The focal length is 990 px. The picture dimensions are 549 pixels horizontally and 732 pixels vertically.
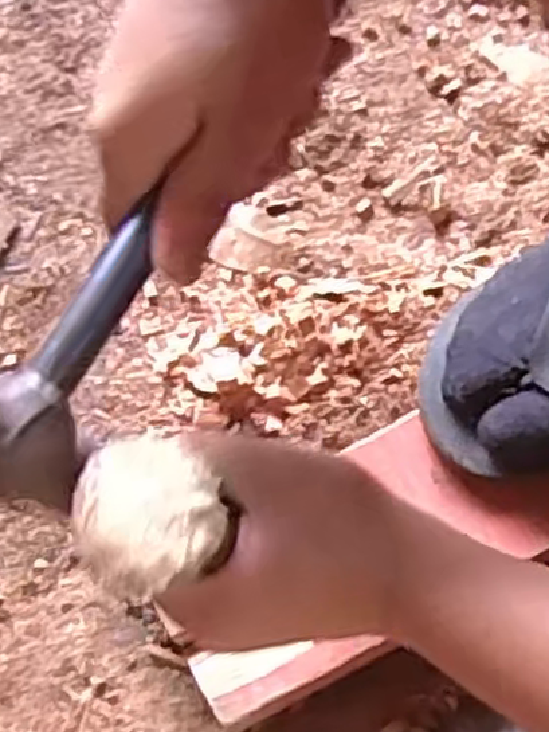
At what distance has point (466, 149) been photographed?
620 mm

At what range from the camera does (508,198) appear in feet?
1.989

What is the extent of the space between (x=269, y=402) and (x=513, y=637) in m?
0.267

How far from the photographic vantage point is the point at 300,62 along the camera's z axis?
11.93 inches

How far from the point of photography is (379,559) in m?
0.342

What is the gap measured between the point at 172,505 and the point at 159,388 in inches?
11.02

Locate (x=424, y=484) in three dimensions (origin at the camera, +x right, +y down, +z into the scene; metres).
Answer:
(0.079, 0.062, 0.517)

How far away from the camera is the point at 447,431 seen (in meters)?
0.511

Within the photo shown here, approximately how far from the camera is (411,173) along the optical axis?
2.034 feet

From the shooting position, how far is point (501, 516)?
508mm

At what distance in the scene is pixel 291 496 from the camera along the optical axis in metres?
0.345

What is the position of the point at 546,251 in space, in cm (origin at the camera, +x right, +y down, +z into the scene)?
(14.2, -5.9, 51.6)

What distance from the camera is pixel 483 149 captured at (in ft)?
2.026

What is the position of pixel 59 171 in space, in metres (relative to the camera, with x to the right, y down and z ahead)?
(-0.133, -0.121, 0.617)
